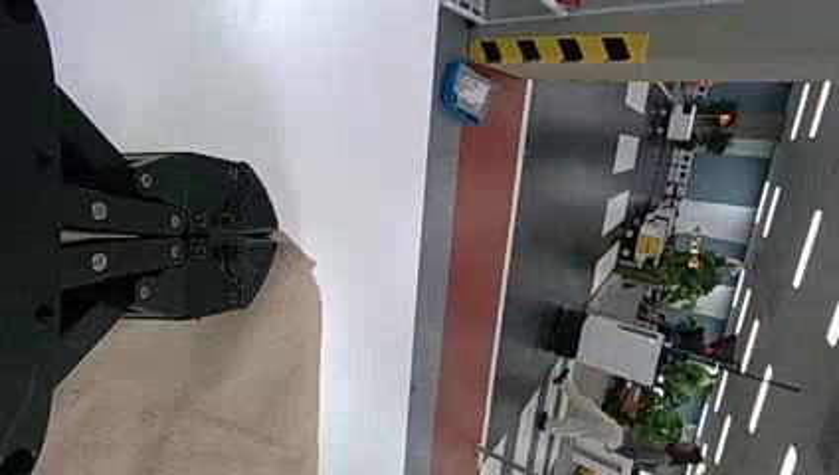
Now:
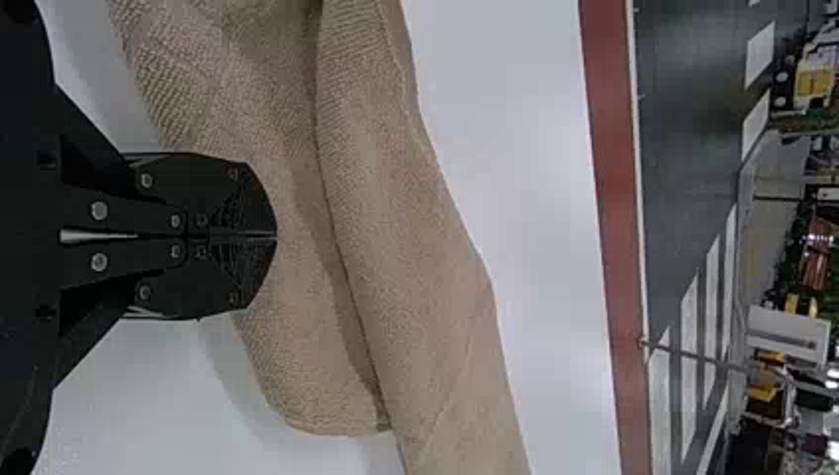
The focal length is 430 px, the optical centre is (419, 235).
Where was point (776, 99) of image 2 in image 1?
[623, 250]
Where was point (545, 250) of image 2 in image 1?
[350, 379]
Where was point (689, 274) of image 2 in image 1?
[534, 384]
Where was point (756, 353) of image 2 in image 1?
[578, 469]
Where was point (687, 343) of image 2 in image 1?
[519, 455]
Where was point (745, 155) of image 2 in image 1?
[595, 288]
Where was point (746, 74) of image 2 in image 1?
[604, 224]
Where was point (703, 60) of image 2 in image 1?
[573, 205]
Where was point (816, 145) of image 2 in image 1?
[647, 294]
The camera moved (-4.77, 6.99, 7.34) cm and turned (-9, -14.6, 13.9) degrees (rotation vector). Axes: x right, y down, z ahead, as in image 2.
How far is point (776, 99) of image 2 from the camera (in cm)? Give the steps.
In image 1: (623, 250)
Lens distortion: small
With the camera's turn undone = (623, 250) rotated by (9, 14.6, -13.9) degrees = (772, 104)
Shift in y = 104 - 99 = 5 px, too small to triangulate
Depth ≈ 666.5 cm
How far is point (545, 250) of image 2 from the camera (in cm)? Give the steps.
In image 1: (350, 379)
Lens distortion: small
With the camera's turn undone = (350, 379) rotated by (9, 14.6, -13.9) degrees = (487, 306)
Shift in x = 487 - 545 = -58 px
Pixels from centre = 487 - 419 = 68 px
Depth = (focal length × move right - pixels from centre × move ahead) / shift = (430 × (-4.77) - 68 × 7.34) / (-58) = (-2051.1 - 499.12) / (-58) = -2550.22 / (-58) = 44.0 cm
